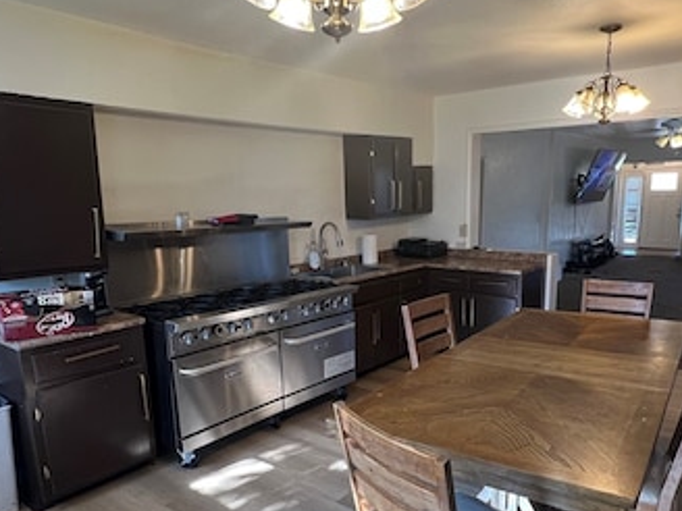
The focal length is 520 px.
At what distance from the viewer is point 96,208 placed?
2.89 m

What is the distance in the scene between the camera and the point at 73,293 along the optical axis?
106 inches

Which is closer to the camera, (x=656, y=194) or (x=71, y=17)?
(x=71, y=17)

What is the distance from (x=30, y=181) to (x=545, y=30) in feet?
9.34

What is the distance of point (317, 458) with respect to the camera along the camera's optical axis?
2.89m

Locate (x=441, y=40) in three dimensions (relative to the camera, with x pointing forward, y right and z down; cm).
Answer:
(324, 63, -127)

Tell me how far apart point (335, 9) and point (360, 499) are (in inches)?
53.6

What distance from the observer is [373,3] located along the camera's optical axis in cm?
153

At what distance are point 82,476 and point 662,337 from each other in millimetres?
2882

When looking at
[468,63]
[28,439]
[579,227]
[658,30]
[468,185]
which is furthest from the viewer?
[579,227]

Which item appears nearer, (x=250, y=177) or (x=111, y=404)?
(x=111, y=404)

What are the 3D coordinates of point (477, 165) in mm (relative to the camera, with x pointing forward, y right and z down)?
(5077, 1355, -851)

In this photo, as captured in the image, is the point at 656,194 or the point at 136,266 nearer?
the point at 136,266

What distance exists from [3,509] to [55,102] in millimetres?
1964

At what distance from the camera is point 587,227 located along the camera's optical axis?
9712mm

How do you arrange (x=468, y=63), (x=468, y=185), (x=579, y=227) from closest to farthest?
(x=468, y=63), (x=468, y=185), (x=579, y=227)

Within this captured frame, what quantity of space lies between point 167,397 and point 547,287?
3447 millimetres

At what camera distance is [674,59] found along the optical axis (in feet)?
12.2

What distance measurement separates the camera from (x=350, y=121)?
174 inches

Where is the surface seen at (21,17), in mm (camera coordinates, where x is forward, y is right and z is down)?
(2707, -1468, -1088)

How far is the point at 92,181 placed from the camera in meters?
2.87

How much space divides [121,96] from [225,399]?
1.76 metres

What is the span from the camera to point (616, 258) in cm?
1020
